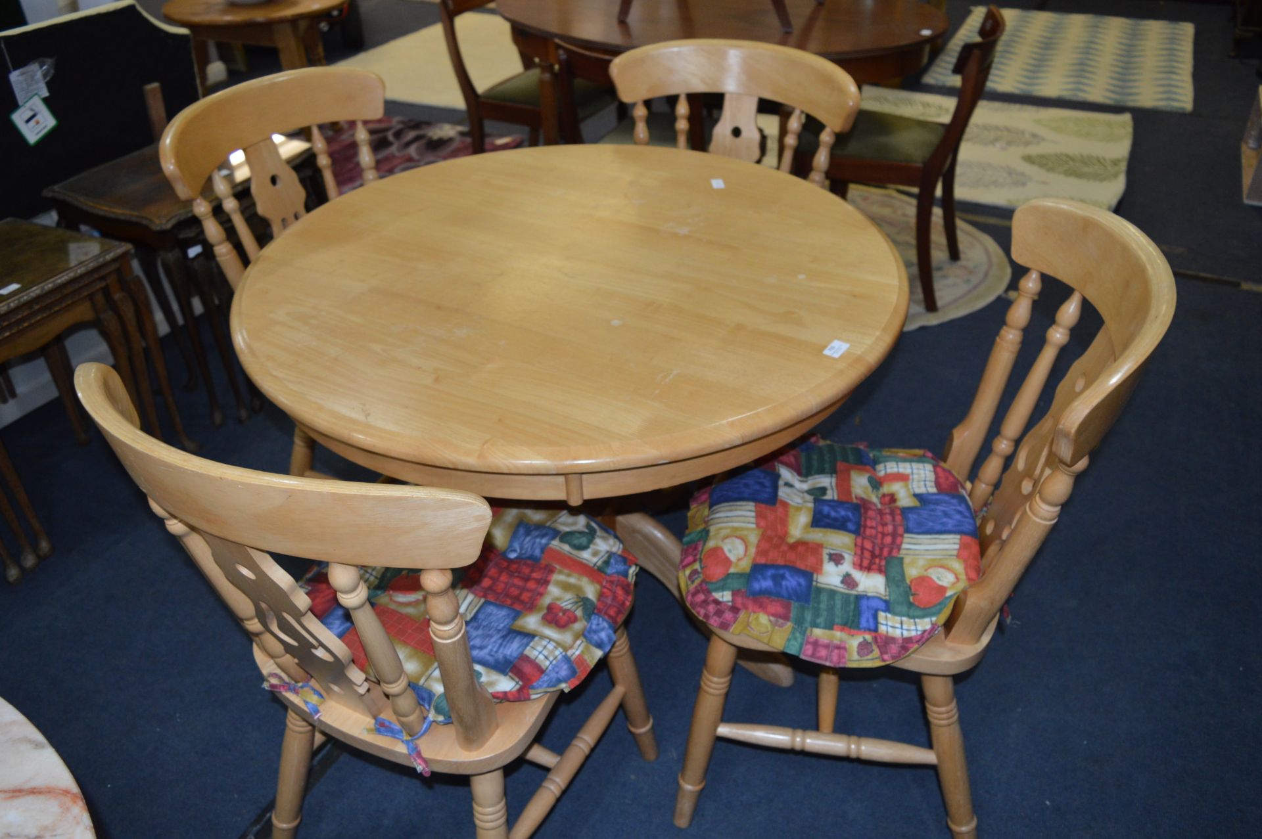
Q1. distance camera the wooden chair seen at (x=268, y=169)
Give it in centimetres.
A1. 187.8 centimetres

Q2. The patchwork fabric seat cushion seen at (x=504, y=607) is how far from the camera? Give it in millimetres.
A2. 1442 millimetres

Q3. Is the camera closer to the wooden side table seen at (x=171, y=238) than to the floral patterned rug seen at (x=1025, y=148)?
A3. yes

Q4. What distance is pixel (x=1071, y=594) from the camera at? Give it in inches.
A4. 78.7 inches

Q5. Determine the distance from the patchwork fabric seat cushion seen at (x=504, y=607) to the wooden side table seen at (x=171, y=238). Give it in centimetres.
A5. 114.7 centimetres

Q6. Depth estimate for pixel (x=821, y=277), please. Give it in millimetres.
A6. 1542 millimetres

